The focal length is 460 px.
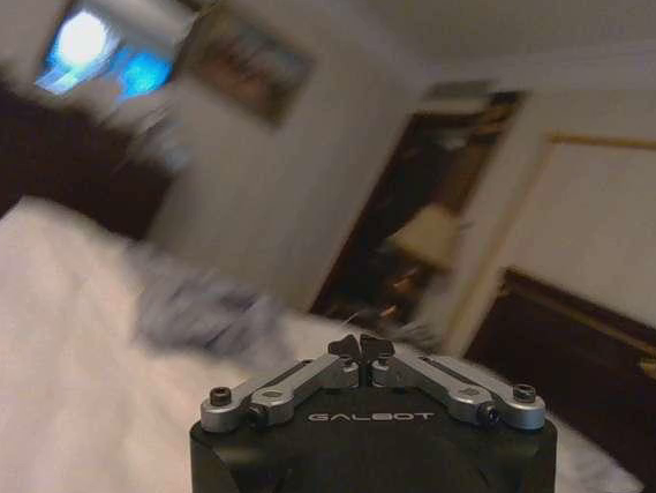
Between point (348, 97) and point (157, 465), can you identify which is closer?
point (157, 465)

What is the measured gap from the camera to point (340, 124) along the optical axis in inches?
147.39

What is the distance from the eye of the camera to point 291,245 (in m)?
3.86

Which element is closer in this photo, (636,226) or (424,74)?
(636,226)

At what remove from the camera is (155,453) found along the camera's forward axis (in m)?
0.61

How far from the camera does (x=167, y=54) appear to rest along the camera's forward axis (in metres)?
3.06

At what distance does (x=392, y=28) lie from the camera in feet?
11.64

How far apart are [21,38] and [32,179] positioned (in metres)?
0.92

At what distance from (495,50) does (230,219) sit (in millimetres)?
2291

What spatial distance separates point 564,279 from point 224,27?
2725mm

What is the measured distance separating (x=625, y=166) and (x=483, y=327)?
3.439ft

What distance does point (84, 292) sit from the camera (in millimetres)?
988

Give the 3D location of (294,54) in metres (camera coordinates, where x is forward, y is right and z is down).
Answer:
(3.434, -0.253, -1.455)

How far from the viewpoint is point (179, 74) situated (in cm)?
314.0

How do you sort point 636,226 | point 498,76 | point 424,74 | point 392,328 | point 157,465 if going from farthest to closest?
point 424,74
point 498,76
point 392,328
point 636,226
point 157,465

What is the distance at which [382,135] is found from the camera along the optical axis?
12.898 feet

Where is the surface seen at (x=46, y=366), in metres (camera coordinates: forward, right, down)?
(0.672, -0.416, 0.178)

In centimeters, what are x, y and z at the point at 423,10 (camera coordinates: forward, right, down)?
(306.0, 65.3, -160.4)

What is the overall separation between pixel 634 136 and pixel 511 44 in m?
1.12

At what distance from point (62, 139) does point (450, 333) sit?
2.47 m

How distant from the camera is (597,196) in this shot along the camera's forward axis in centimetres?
222.7

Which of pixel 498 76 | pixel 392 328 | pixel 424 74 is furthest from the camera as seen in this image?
pixel 424 74
